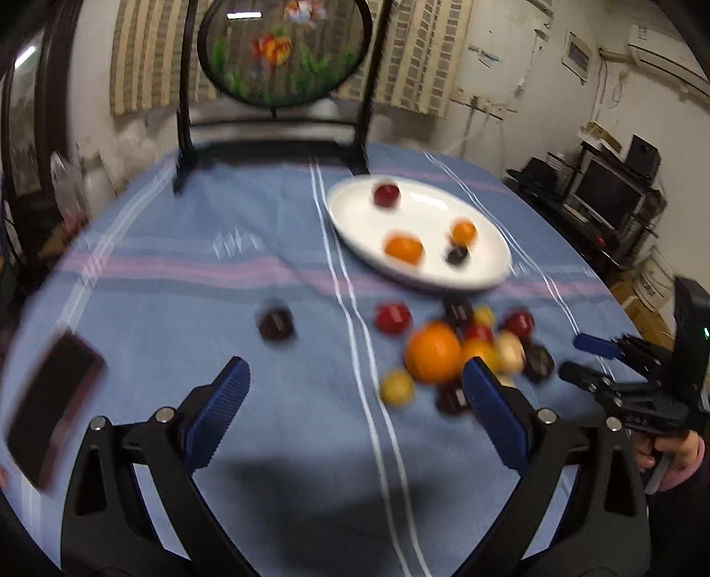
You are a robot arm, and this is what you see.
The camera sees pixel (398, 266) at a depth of 0.254 meters.
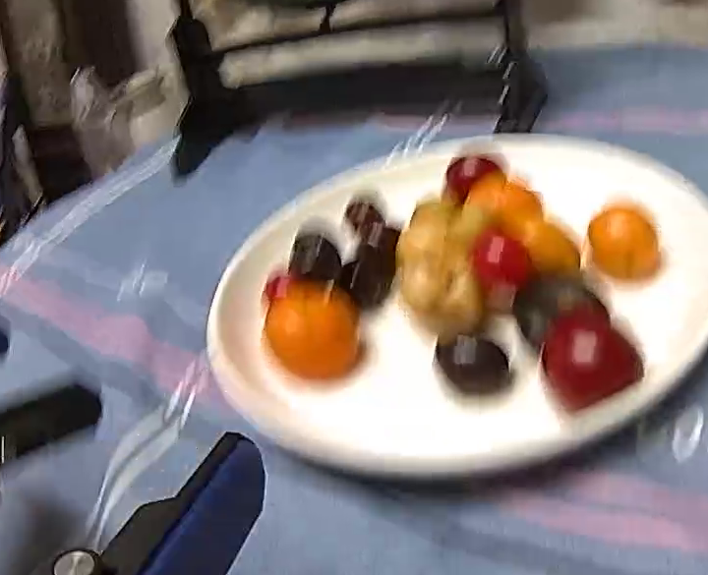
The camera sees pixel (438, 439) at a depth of 0.236 meters.
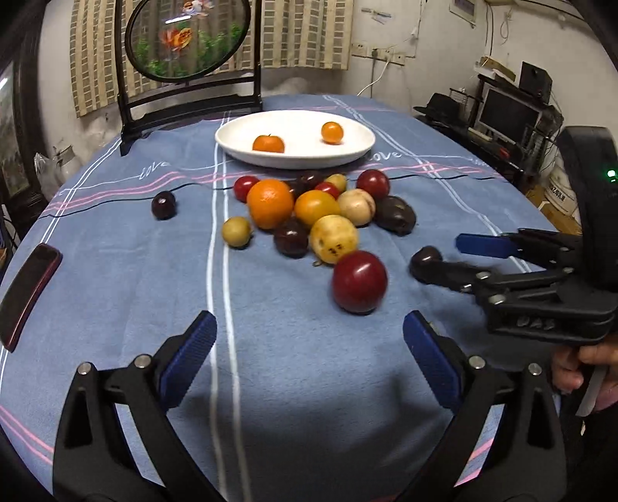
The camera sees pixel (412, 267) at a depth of 0.182 meters.
